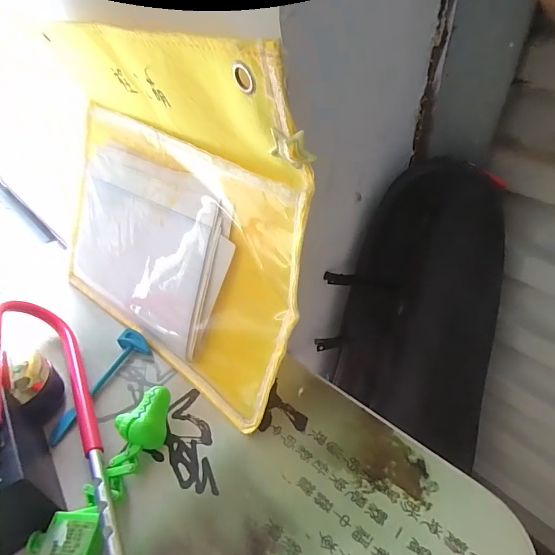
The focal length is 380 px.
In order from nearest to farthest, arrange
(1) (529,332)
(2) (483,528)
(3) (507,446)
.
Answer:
1. (2) (483,528)
2. (1) (529,332)
3. (3) (507,446)

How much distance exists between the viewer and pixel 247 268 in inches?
12.55

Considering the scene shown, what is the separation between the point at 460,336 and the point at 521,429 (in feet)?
0.64

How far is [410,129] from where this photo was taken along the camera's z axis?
0.36m

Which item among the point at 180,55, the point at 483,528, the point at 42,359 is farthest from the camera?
the point at 42,359

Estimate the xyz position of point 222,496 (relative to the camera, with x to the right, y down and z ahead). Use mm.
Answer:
(-41, 166, 287)

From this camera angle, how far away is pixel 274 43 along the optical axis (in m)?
0.17

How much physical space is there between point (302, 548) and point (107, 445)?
16.7 cm

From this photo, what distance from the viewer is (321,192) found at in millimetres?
299

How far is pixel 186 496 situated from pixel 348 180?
28.0cm

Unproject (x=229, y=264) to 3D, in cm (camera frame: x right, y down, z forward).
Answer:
(-4.1, -1.1, 32.7)

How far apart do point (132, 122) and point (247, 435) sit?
12.06 inches

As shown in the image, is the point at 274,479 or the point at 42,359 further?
the point at 42,359

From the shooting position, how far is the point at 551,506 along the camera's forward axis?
49.7 centimetres

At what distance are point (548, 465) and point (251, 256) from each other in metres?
0.48

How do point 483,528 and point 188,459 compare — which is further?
point 188,459

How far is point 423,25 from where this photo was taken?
0.30 metres

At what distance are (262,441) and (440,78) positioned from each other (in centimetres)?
34.4

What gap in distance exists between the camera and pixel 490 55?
0.29 meters

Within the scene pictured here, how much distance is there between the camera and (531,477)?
50.2cm

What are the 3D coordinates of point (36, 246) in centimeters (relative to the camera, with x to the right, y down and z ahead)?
(-73.7, -9.6, 116.4)

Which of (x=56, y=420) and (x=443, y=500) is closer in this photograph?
(x=443, y=500)

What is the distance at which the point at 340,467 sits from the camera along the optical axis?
0.30 m
